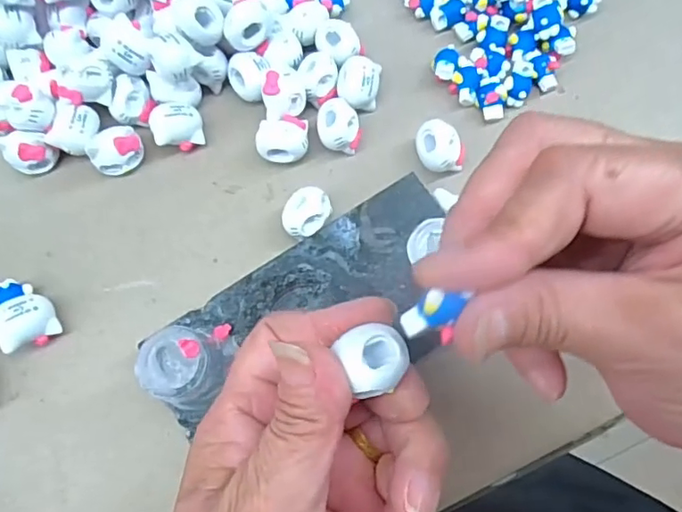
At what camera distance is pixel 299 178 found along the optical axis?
0.940ft

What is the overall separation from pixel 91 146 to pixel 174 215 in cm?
5.1

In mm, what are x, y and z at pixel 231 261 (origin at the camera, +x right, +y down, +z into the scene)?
(-54, 3, 275)

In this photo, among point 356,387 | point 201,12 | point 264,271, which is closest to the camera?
point 356,387

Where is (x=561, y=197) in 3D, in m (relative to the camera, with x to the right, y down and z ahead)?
(0.052, -0.014, 0.132)

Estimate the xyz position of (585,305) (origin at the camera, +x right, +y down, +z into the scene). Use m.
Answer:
(0.061, 0.012, 0.140)

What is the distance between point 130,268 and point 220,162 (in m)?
0.070

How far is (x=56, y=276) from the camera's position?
0.271m

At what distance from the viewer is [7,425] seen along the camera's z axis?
0.804 ft

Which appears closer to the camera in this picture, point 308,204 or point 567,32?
point 308,204

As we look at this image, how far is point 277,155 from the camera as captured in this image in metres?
0.280

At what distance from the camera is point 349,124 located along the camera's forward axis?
0.911 ft

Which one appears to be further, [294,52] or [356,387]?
[294,52]

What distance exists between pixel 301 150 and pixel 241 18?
2.86 inches

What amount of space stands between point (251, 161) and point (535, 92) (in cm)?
15.5

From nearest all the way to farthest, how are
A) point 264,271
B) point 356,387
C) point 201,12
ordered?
point 356,387
point 264,271
point 201,12

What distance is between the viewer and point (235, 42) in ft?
0.927

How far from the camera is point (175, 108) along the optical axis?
0.279 meters

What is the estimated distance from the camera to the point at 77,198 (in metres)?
0.288

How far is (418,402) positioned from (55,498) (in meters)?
0.170

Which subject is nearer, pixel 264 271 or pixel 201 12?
pixel 264 271

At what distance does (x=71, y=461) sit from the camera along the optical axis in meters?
0.243

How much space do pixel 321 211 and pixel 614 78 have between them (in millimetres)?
178
